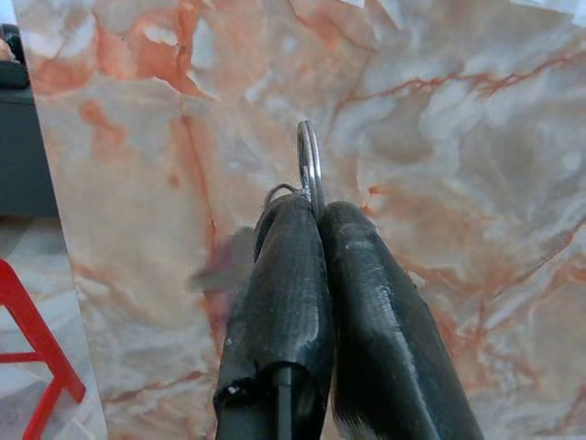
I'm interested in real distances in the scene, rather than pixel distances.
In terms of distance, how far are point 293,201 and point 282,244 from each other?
0.020 metres

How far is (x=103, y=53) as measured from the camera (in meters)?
0.281

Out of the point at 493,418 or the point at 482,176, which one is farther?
the point at 493,418

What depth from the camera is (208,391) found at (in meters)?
0.495

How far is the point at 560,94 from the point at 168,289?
43.1cm

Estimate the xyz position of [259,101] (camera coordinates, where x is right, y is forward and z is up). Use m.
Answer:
(-0.026, 0.311, 0.091)

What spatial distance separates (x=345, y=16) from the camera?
0.287 m

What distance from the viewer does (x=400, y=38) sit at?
0.299m

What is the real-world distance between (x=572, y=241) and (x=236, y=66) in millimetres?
428

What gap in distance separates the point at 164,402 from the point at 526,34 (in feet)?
1.905

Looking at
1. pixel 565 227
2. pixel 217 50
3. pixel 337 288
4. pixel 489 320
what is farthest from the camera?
pixel 489 320

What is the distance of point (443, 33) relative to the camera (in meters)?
0.302

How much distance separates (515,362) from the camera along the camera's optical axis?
54.1cm

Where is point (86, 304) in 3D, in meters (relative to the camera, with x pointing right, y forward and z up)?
(-0.219, 0.397, -0.103)

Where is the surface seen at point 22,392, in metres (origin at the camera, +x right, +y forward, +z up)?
(-0.630, 0.871, -0.434)

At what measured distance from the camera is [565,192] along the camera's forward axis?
1.297 feet

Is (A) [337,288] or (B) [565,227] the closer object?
(A) [337,288]

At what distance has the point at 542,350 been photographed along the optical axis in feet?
1.750

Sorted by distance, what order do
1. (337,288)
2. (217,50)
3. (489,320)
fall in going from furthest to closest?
(489,320) > (217,50) > (337,288)

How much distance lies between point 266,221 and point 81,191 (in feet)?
0.998

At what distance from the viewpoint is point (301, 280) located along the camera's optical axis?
0.061 metres

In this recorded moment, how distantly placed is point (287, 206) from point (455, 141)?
317 mm

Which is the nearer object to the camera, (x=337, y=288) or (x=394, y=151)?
(x=337, y=288)
